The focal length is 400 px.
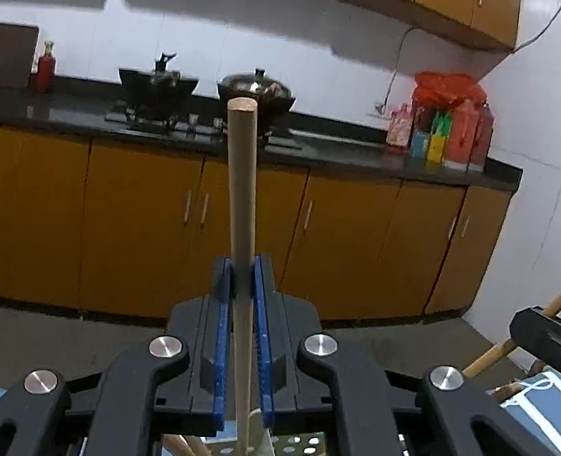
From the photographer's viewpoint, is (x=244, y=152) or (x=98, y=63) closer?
(x=244, y=152)

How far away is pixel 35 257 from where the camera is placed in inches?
49.21

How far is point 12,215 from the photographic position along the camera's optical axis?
1.162m

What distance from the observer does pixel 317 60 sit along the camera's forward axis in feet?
6.028

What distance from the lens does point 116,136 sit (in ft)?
3.864

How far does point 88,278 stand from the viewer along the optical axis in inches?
53.00

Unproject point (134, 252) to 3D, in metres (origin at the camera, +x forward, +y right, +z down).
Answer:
(1.355, -0.504, 0.094)

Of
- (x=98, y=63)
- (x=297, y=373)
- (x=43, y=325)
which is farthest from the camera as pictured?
(x=98, y=63)

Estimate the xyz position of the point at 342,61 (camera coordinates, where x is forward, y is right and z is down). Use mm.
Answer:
(1875, 319, -813)

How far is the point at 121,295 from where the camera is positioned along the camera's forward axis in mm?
1415

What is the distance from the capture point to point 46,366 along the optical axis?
1127mm

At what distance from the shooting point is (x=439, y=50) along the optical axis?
2.018 m

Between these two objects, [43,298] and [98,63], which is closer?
[43,298]

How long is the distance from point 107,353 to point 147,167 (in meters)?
0.673

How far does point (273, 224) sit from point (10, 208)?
3.066 feet

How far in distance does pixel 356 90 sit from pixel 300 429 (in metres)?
2.058

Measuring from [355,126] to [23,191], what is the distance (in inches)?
61.63

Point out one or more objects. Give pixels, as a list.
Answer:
- round pale wooden stick (243,192)
